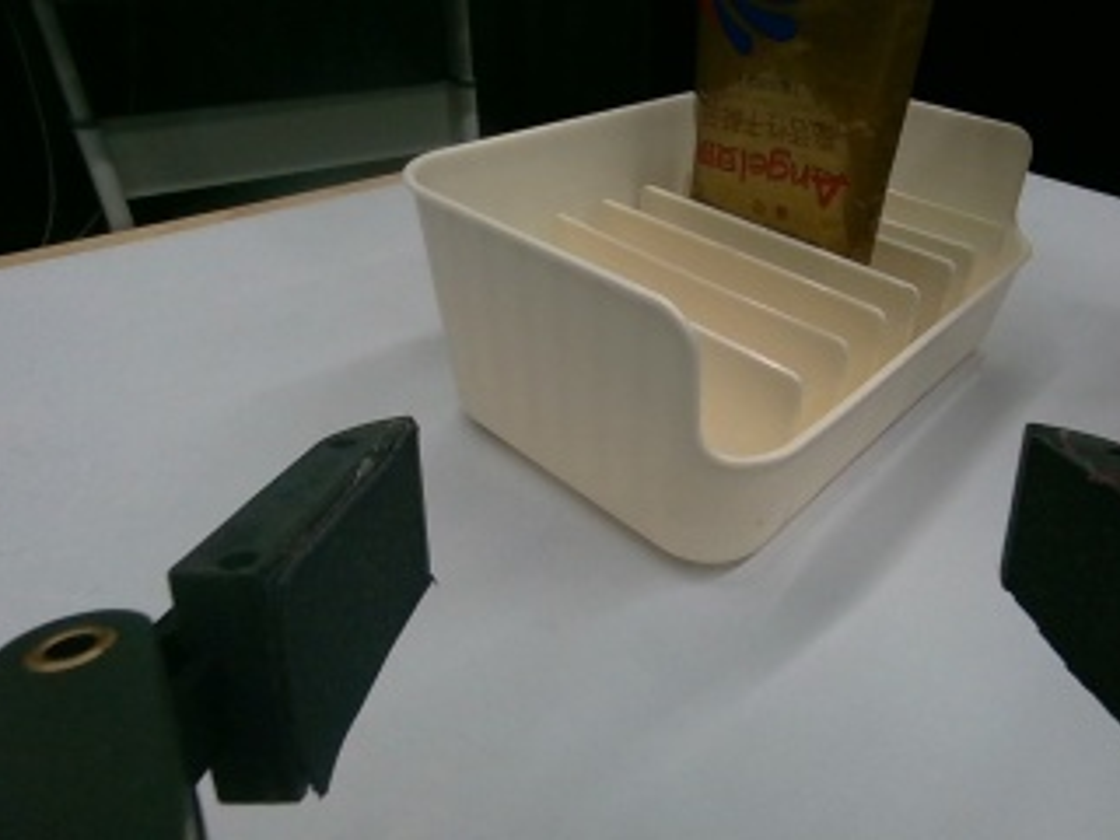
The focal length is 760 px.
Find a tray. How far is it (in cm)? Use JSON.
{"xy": [600, 369], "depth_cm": 20.8}
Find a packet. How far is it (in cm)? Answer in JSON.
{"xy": [806, 106], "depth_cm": 27.9}
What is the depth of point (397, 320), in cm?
34.3
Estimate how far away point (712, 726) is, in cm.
19.2
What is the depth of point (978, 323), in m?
0.310
